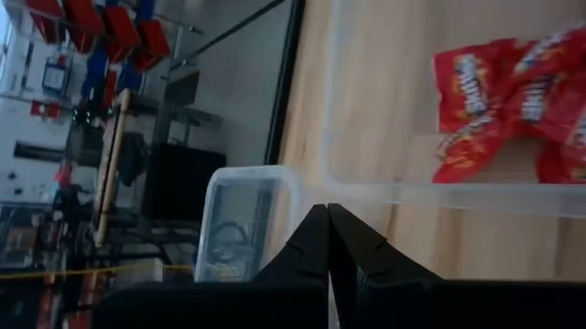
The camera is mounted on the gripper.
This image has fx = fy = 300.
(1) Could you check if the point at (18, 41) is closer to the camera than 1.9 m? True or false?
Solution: false
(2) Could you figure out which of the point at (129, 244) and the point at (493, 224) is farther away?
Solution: the point at (129, 244)
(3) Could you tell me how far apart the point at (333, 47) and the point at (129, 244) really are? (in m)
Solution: approximately 3.04 m
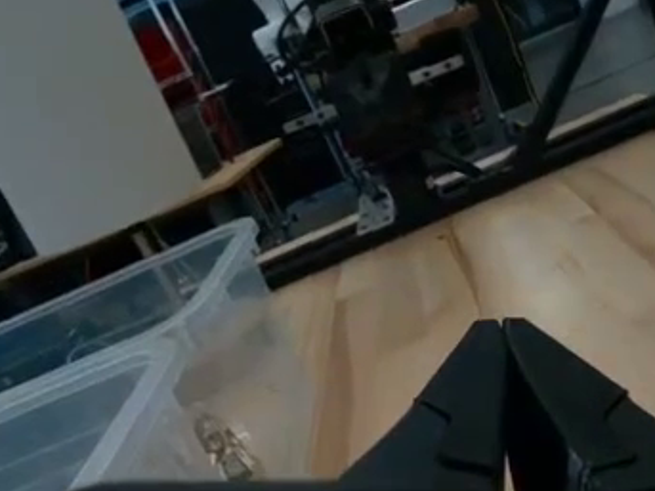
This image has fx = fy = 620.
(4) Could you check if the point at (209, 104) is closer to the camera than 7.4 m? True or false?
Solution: true
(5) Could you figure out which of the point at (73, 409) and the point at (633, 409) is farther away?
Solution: the point at (73, 409)
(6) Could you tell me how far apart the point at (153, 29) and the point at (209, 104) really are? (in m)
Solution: approximately 0.57 m
